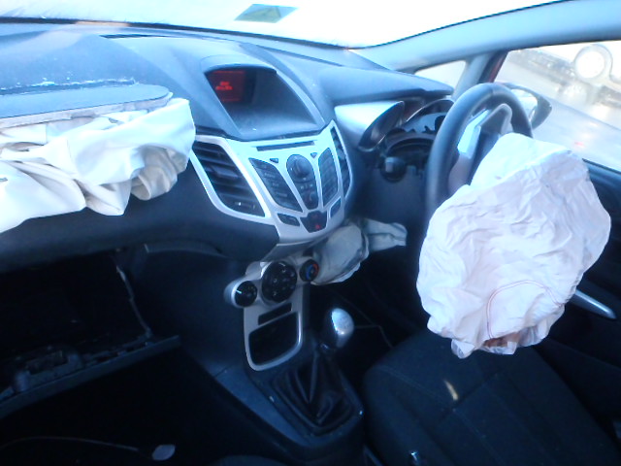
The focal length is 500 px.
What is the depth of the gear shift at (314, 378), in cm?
81.4
